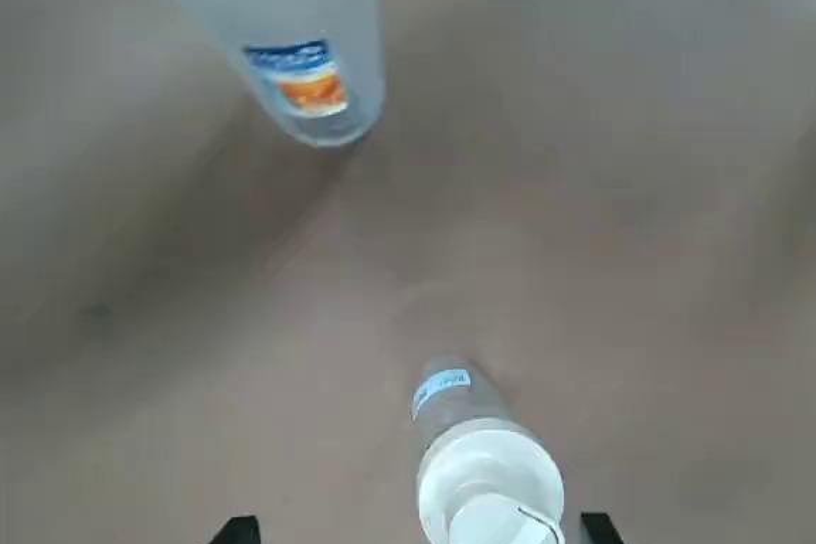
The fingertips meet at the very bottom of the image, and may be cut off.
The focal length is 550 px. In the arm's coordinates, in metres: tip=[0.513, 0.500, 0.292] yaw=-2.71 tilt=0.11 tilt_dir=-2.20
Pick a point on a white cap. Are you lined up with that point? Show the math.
White cap: pixel (490, 519)
Spot straight below the gripper: (412, 373)
Gap right in the image ≈ 0.024 m
Gap up in the image ≈ -0.013 m
Image right, in the arm's axes = (cos(yaw), sin(yaw)) = (cos(-2.71), sin(-2.71)) = (-0.908, -0.418)
Image up, in the arm's axes = (-sin(yaw), cos(yaw)) = (0.418, -0.908)
Move = gap right * image right + gap up * image up = 0.024 * (-0.908, -0.418) + (-0.013) * (0.418, -0.908) = (-0.027, 0.002) m
Goal = tip + move = (0.513, 0.500) + (-0.027, 0.002) = (0.486, 0.502) m
Length of the move = sqrt((-0.027)^2 + 0.002^2) = 0.027 m
Lined up (within 0.02 m)? 0.027 >= 0.02, so no
